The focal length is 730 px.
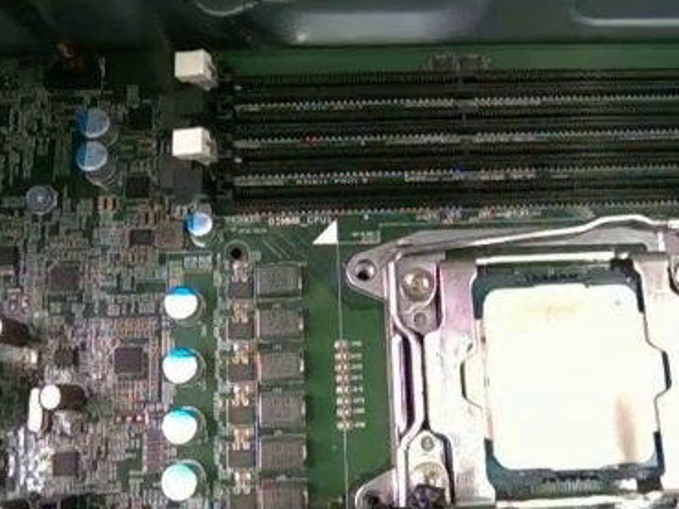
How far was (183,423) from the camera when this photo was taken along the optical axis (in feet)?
0.56

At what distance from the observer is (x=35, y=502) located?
172 mm

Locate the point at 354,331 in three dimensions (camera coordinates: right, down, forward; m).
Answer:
(0.004, 0.019, 0.183)

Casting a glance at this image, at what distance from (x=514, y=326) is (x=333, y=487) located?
58mm

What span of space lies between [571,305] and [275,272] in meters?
0.07

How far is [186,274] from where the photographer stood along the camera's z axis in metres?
0.19

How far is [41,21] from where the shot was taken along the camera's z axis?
17.2 centimetres

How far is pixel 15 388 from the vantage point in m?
0.18

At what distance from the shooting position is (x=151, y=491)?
6.87 inches

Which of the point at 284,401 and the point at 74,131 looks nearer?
the point at 284,401

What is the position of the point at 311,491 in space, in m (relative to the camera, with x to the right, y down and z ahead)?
(-0.007, 0.057, 0.175)

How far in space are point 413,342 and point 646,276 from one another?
0.06 meters

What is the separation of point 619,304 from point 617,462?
0.04 m

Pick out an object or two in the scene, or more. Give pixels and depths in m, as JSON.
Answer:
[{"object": "cpu", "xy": [573, 372], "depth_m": 0.174}, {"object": "motherboard", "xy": [102, 337], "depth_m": 0.182}]

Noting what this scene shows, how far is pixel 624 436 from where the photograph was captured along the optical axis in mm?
171

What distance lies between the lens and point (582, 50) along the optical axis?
0.20 meters

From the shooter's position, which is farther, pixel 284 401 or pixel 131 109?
pixel 131 109
